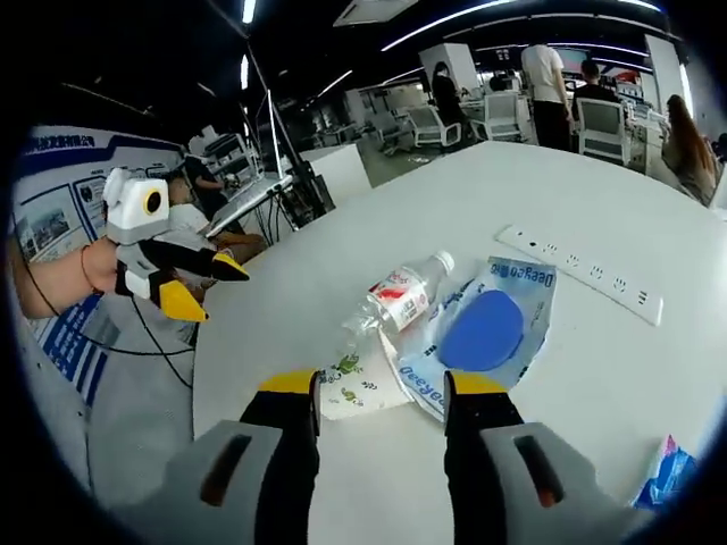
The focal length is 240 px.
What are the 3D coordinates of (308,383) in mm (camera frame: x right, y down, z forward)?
(-29, 50, 89)

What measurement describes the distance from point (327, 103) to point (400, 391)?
5.78m

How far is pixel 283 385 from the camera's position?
8.4 cm

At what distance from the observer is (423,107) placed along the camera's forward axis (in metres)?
2.49

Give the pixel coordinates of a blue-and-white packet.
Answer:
(668, 475)

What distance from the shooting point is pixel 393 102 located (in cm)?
464.0

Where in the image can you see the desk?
[591,375]

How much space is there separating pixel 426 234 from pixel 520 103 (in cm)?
283.2

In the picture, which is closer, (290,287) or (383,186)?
(290,287)

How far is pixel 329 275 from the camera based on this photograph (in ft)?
1.37

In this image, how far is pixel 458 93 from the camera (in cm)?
270.9

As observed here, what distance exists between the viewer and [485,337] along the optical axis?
0.720 ft

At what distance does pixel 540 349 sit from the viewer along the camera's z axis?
0.589 feet

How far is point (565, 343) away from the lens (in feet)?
0.60

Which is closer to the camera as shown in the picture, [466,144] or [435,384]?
[435,384]

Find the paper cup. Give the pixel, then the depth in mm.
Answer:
[361, 385], 177 mm

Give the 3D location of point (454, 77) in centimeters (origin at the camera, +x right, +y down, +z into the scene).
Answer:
(171.0, -409.1, 384.1)

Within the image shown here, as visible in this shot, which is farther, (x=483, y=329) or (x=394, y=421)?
(x=483, y=329)

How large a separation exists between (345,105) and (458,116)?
306.5 cm

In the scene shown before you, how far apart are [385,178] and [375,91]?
3020mm
